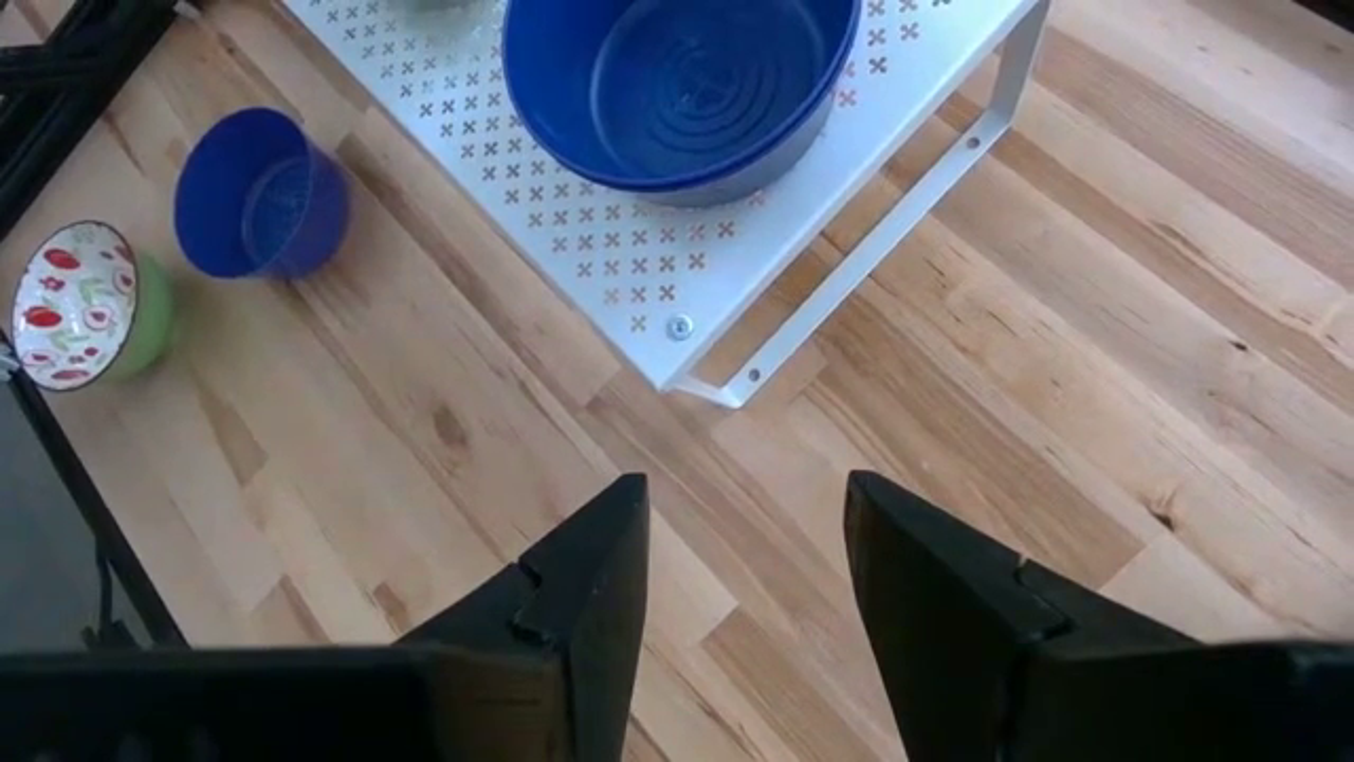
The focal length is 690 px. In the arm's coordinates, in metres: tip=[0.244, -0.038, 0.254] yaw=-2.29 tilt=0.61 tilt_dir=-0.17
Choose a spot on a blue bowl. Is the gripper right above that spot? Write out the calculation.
Blue bowl: pixel (669, 92)
Going straight down, the gripper lands at: (888, 491)
Offset right in the picture: about -0.062 m
Offset up in the picture: about 0.150 m
Picture right, in the arm's axes = (cos(yaw), sin(yaw)) = (cos(-2.29), sin(-2.29)) = (-0.659, -0.752)
Picture up, in the arm's axes = (-sin(yaw), cos(yaw)) = (0.752, -0.659)
Move = offset right * picture right + offset up * picture up = -0.062 * (-0.659, -0.752) + 0.150 * (0.752, -0.659) = (0.154, -0.052) m
Goal = tip + move = (0.244, -0.038) + (0.154, -0.052) = (0.398, -0.090) m
Distance to move = sqrt(0.154^2 + (-0.052)^2) = 0.163 m
Lined up (within 0.02 m)? 0.163 >= 0.02, so no
